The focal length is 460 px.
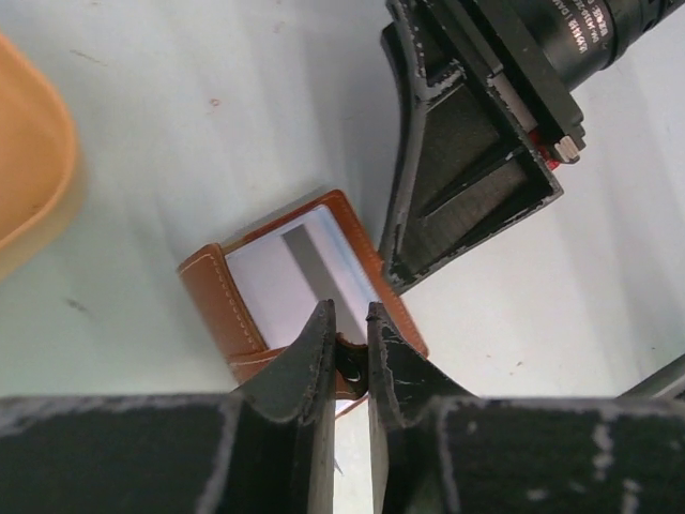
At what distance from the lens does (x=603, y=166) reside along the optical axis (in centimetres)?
33.7

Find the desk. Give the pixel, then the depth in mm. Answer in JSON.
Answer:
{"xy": [224, 96], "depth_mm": 236}

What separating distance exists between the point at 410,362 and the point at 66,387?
0.17 metres

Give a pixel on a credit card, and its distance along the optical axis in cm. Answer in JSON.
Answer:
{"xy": [301, 262], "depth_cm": 22.4}

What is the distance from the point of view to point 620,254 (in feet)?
1.09

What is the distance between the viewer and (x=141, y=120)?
0.22 m

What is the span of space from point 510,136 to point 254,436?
173 mm

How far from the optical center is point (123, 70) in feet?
0.72

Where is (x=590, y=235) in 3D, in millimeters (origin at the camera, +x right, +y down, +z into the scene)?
(178, -16, 324)

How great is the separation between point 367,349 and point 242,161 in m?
0.16

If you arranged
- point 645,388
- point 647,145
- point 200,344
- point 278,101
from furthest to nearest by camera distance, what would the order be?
point 647,145 → point 645,388 → point 278,101 → point 200,344

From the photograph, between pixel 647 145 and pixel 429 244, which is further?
pixel 647 145

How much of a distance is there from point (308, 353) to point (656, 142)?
1.281 feet

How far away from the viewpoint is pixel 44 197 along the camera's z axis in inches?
7.84

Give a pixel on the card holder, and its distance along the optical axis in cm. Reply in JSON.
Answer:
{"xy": [213, 287], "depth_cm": 20.8}

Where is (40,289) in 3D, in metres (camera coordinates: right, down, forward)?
(-0.128, 0.014, 0.198)

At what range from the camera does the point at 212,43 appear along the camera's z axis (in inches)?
9.35

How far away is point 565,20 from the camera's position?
0.17 metres

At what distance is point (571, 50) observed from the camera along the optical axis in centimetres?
17.8

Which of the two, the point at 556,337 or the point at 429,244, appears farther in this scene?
the point at 556,337
